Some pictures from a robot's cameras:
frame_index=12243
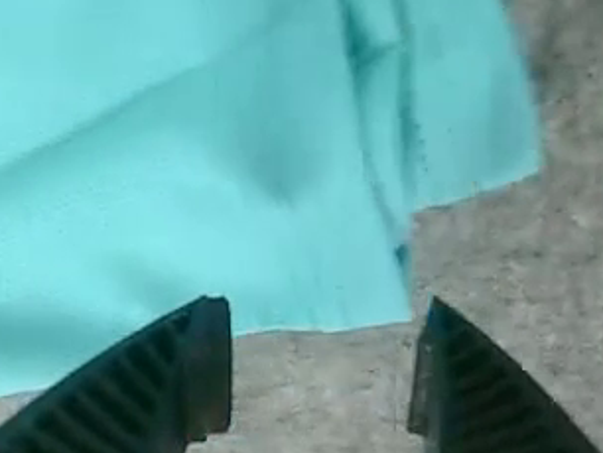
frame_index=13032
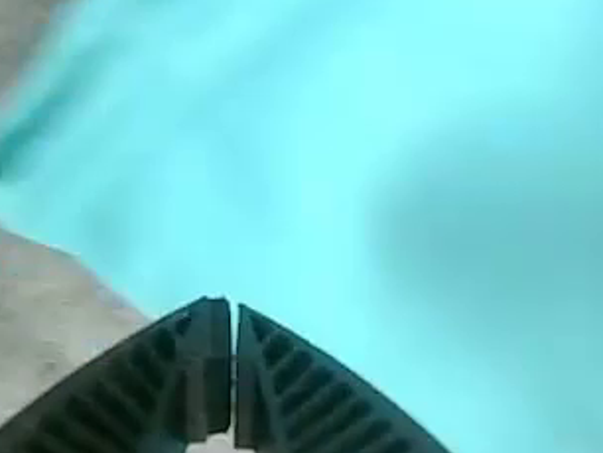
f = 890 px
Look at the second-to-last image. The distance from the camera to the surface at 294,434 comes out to 7.9 inches.
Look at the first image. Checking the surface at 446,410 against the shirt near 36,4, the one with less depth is the surface at 446,410.
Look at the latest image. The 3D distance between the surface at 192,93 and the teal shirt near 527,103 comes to 2.9 inches.
